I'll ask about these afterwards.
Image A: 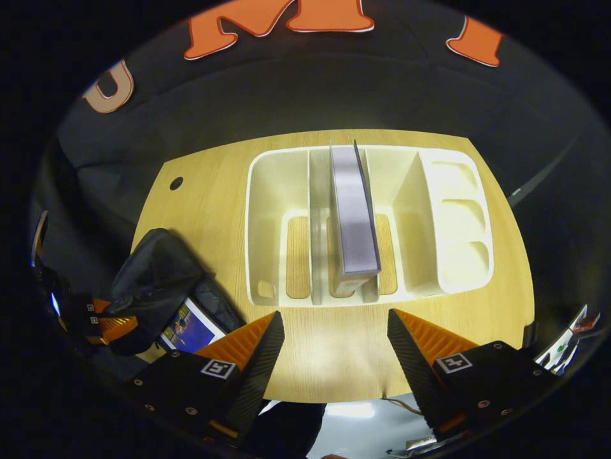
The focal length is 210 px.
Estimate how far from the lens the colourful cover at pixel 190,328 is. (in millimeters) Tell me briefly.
I'd estimate 314 millimetres.
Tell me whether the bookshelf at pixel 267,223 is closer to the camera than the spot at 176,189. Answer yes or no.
Yes
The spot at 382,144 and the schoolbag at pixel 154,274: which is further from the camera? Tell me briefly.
The spot at 382,144 is deeper.
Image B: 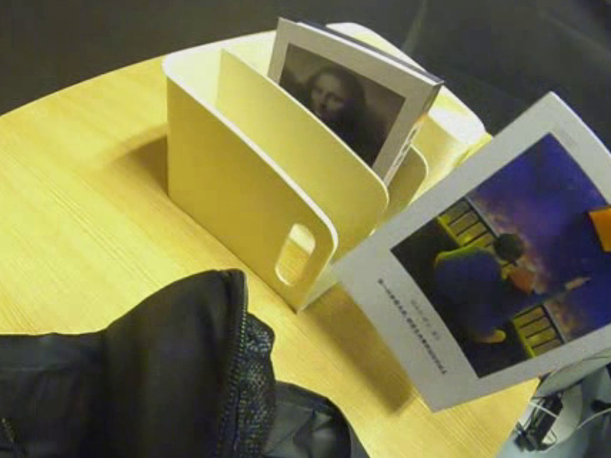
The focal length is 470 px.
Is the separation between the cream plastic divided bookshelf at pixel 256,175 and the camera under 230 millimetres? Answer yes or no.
No
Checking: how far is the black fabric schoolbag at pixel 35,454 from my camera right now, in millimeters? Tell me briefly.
Depth: 250 millimetres.
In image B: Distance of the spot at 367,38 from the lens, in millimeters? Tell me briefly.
It's about 607 millimetres away.
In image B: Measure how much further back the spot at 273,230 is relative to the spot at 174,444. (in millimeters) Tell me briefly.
Just about 308 millimetres.
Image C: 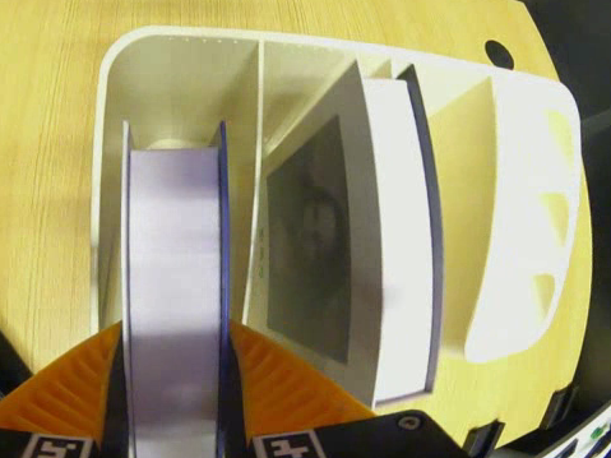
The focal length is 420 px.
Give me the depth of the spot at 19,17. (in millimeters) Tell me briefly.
Roughly 309 millimetres.
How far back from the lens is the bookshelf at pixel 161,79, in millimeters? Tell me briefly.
It's 225 millimetres away.
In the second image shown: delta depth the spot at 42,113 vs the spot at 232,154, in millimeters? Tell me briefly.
193 millimetres farther.
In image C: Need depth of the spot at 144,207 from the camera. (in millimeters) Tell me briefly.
That's 126 millimetres.
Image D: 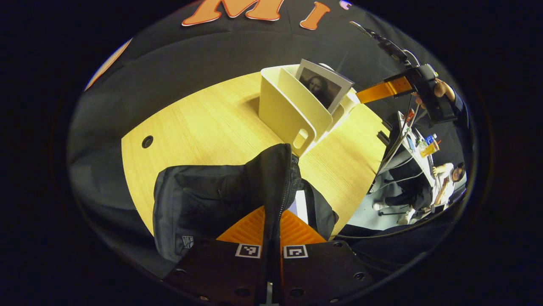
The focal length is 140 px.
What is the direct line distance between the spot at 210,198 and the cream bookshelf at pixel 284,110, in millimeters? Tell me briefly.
I get 309 millimetres.
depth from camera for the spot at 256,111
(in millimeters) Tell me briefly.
Around 473 millimetres.
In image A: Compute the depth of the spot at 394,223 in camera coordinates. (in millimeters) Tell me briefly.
Roughly 375 millimetres.
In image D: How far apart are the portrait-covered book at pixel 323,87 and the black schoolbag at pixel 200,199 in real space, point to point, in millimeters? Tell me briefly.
It's about 473 millimetres.
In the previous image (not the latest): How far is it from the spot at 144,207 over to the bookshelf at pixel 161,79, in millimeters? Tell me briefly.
142 millimetres or so.
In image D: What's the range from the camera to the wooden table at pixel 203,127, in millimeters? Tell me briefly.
414 millimetres.
